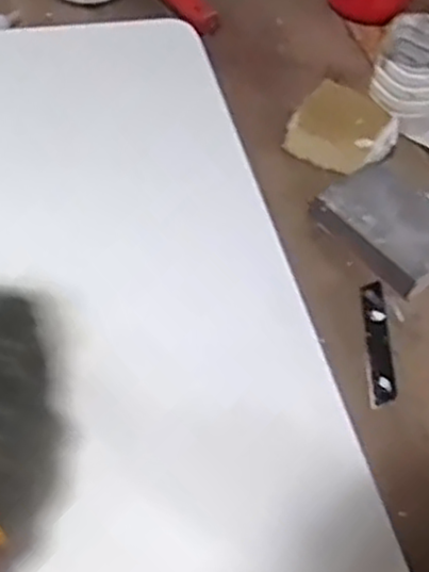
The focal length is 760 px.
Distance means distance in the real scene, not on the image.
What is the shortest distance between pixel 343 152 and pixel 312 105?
0.046 m

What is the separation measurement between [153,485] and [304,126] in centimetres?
31.9

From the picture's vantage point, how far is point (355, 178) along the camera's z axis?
0.582m

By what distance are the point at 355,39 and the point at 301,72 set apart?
0.263 ft

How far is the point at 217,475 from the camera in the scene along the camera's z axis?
1.332 feet

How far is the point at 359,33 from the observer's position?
0.737 m

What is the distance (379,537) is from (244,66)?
0.465m

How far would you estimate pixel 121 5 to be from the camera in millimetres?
742

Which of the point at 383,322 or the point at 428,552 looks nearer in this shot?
the point at 428,552

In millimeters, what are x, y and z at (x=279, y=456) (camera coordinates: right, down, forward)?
(34, 90, 413)

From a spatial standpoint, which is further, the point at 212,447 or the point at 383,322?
the point at 383,322

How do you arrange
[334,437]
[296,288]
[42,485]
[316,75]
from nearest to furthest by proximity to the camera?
[42,485]
[334,437]
[296,288]
[316,75]

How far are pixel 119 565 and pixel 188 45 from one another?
0.413 meters

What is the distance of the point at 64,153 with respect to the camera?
55.9 cm

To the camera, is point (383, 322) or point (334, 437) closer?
point (334, 437)

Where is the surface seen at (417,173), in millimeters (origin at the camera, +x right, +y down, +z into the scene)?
(167, -93, 632)

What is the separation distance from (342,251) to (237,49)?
0.266 meters

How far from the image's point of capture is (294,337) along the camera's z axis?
0.460 metres

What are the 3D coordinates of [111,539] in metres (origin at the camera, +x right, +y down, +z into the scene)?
(-0.049, 0.120, 0.367)

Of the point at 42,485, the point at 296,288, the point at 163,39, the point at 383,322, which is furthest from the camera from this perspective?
the point at 163,39

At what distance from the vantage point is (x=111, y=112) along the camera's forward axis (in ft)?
1.875

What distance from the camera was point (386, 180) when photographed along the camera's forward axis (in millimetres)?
579

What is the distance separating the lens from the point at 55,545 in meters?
0.361
